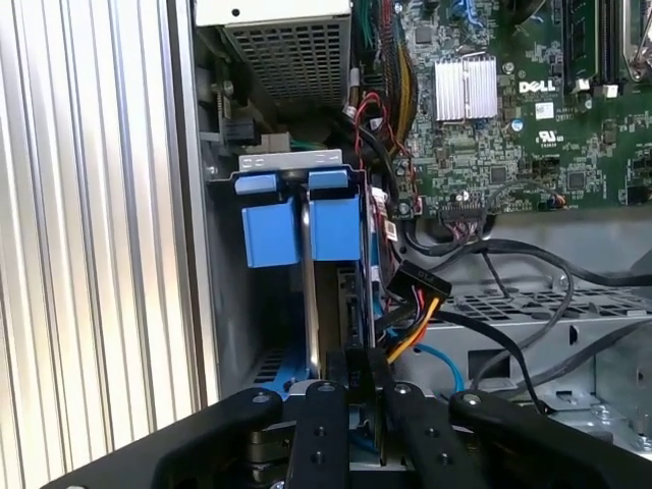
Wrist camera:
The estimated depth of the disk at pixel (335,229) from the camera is 175 mm.
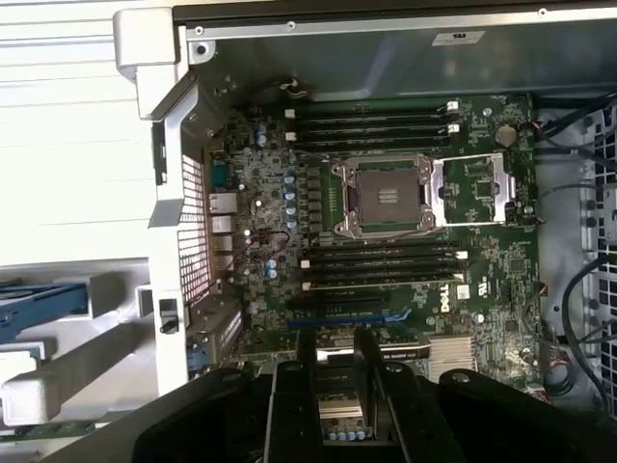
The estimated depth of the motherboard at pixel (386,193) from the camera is 355 mm.
